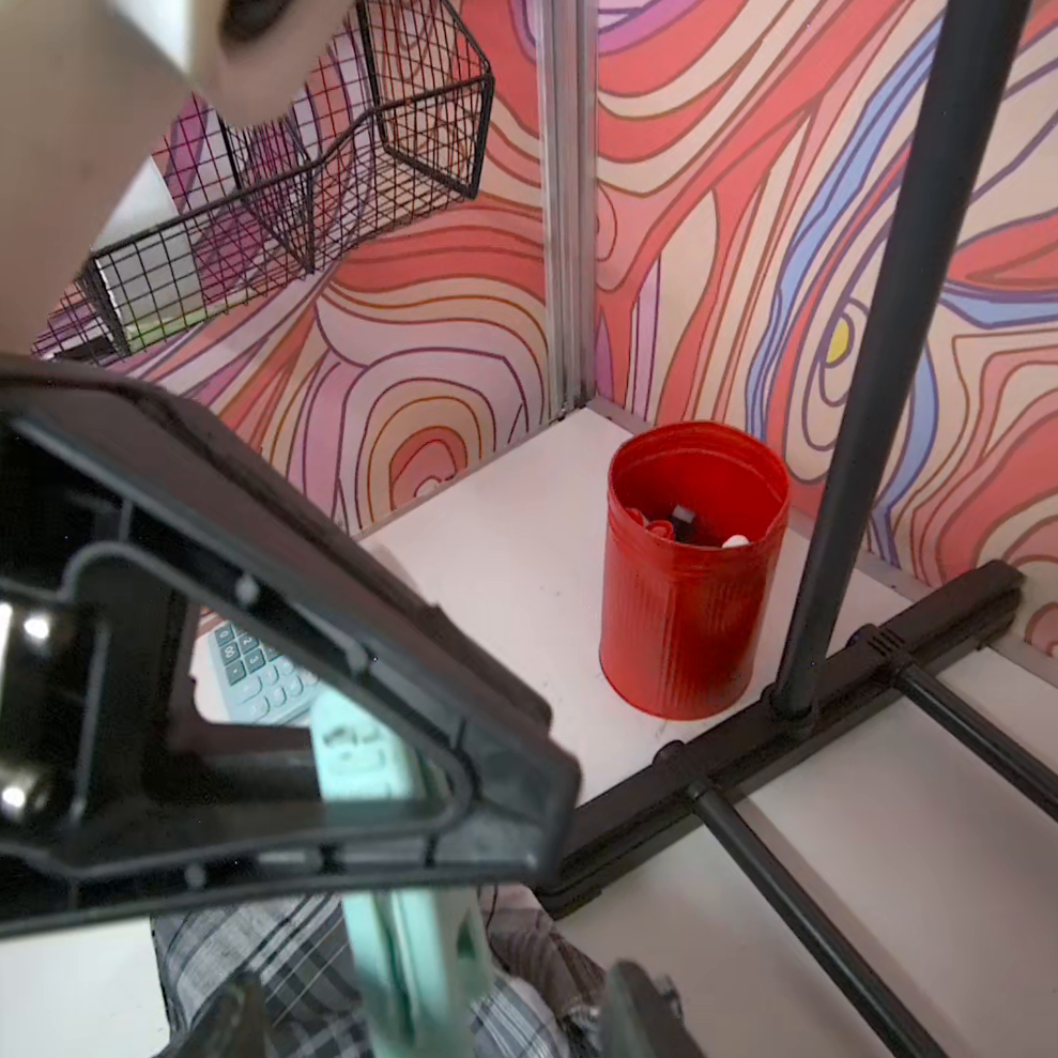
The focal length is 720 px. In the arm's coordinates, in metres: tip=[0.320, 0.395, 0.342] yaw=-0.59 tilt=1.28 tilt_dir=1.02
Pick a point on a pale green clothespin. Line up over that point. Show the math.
Pale green clothespin: pixel (414, 1020)
Going straight down, the gripper lands at: (448, 1014)
Gap right in the picture ≈ -0.005 m
Gap up in the picture ≈ 0.000 m
Picture right, in the arm's axes = (cos(yaw), sin(yaw)) = (cos(-0.59), sin(-0.59)) = (0.831, -0.556)
Picture up, in the arm's axes = (-sin(yaw), cos(yaw)) = (0.556, 0.831)
Move = gap right · picture right + gap up · picture up = -0.005 · (0.831, -0.556) + 0.000 · (0.556, 0.831) = (-0.004, 0.003) m
Goal = tip + move = (0.320, 0.395) + (-0.004, 0.003) = (0.316, 0.398) m
Length of the move = √((-0.004)² + 0.003²) = 0.005 m
Lined up before the move (within 0.02 m)? 0.005 < 0.02, so yes
